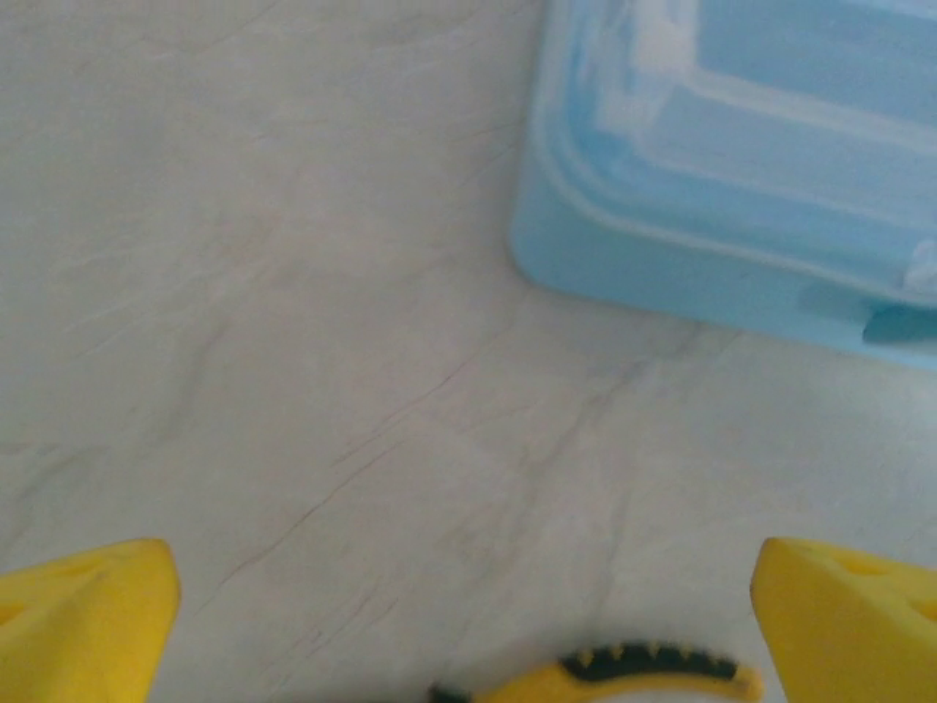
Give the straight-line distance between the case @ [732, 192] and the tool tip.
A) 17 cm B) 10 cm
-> B
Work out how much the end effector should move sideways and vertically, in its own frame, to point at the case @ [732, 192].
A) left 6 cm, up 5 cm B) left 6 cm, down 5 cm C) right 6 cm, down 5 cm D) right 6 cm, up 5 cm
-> D
